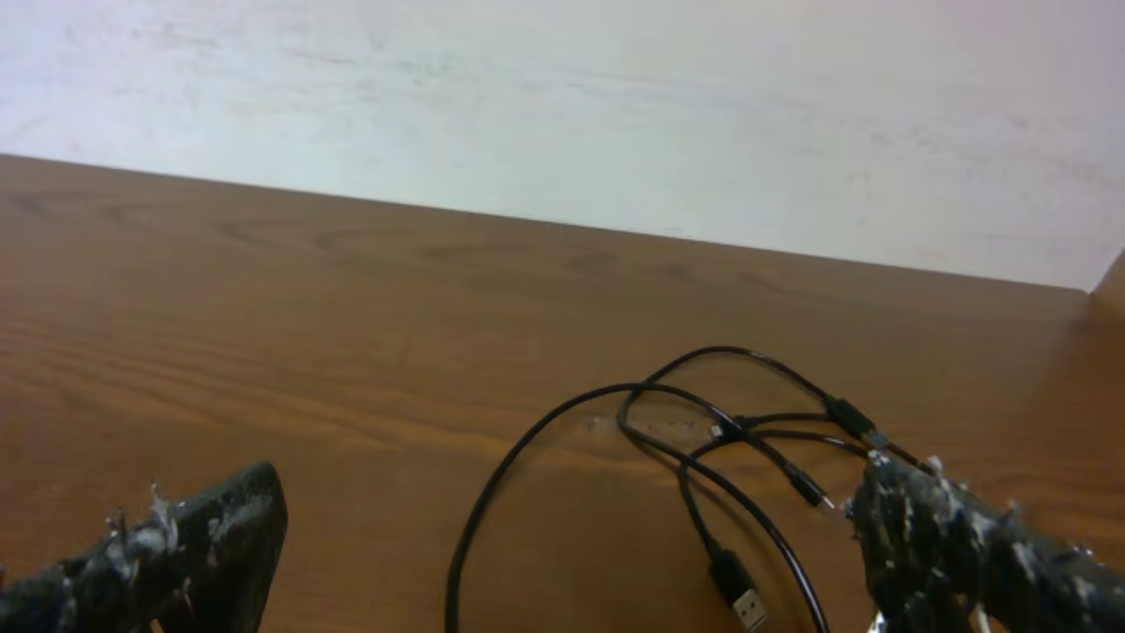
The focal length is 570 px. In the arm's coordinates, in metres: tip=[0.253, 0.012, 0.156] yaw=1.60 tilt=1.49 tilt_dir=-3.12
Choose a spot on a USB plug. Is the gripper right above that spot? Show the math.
USB plug: pixel (742, 600)
Where the gripper would land: below the image
Offset right in the image ~ 0.095 m
Offset up in the image ~ 0.094 m
Image right, in the arm's axes = (cos(yaw), sin(yaw)) = (cos(1.60), sin(1.60)) = (-0.029, 1.000)
Image up, in the arm's axes = (-sin(yaw), cos(yaw)) = (-1.000, -0.029)
Move = offset right * image right + offset up * image up = 0.095 * (-0.029, 1.000) + 0.094 * (-1.000, -0.029) = (-0.097, 0.092) m
Goal = tip + move = (0.253, 0.012) + (-0.097, 0.092) = (0.156, 0.104) m
Length of the move = sqrt((-0.097)**2 + 0.092**2) = 0.134 m
Lined up (within 0.02 m)? 0.134 >= 0.02, so no
